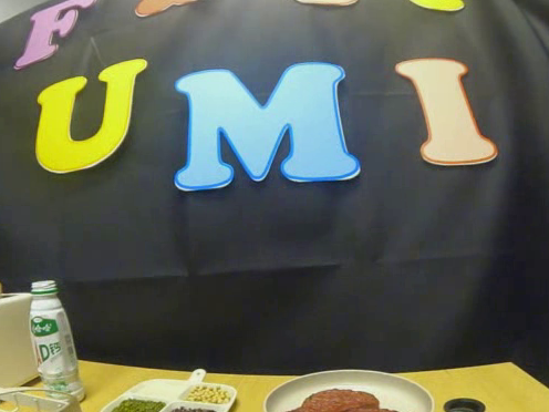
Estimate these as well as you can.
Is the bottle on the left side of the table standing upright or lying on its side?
Standing upright.
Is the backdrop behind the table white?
No, it is black.
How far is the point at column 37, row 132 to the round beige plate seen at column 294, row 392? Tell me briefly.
It comes to 0.883 metres.
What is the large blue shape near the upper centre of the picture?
It is a cut-out letter M.
